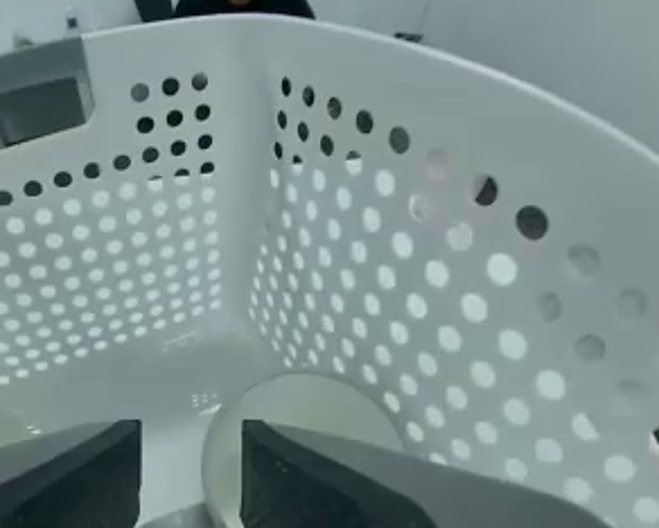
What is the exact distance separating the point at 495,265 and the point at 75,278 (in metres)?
0.192

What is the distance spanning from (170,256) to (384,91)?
0.145 meters

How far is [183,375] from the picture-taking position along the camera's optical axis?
8.80 inches

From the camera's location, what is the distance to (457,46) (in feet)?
8.212

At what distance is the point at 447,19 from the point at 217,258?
308.9 cm

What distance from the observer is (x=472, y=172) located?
10.4 cm

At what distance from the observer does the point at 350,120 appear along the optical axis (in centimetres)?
13.3

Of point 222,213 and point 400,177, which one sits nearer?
point 400,177

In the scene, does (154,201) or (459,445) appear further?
(154,201)

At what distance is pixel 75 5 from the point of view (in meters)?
1.409

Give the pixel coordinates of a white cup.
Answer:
(312, 420)

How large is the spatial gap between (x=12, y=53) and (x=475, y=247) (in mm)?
182

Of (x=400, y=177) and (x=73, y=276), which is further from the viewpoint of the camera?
(x=73, y=276)

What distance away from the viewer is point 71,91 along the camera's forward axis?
5.611 feet

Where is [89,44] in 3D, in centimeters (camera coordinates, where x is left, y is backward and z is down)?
(8.9, -10.1, -9.4)

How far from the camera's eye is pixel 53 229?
5.14 inches

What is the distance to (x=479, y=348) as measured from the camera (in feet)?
0.394

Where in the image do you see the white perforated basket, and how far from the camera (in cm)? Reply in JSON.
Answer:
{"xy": [48, 247], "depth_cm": 13.3}

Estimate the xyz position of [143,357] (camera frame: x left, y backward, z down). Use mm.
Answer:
(127, -213, 69)
